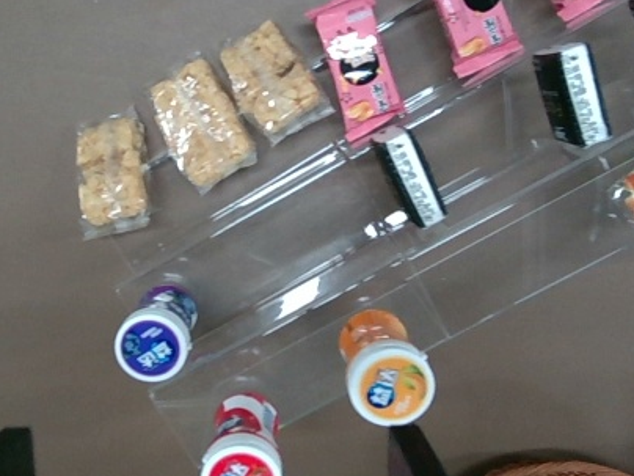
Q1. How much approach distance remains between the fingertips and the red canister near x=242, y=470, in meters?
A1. That'd be 0.229m.

